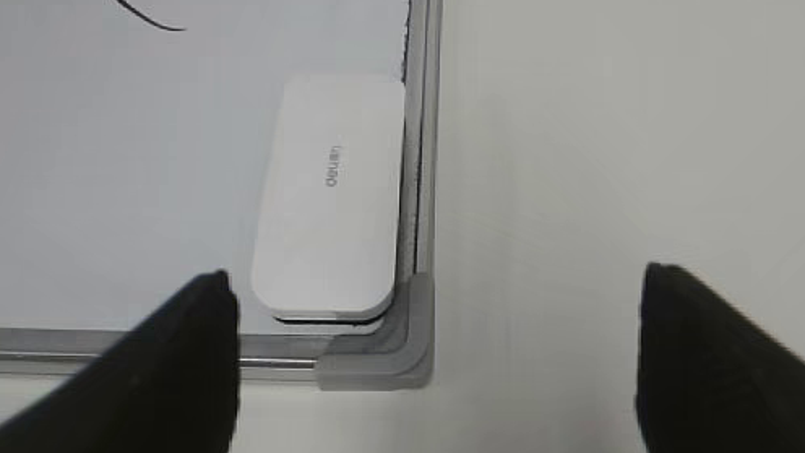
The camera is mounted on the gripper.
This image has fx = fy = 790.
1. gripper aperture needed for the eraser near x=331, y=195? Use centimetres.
about 6.1 cm
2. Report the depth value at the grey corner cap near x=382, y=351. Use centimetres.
about 32.9 cm
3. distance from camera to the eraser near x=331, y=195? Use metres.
about 0.354 m
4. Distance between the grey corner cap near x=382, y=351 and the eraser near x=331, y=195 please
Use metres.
about 0.072 m
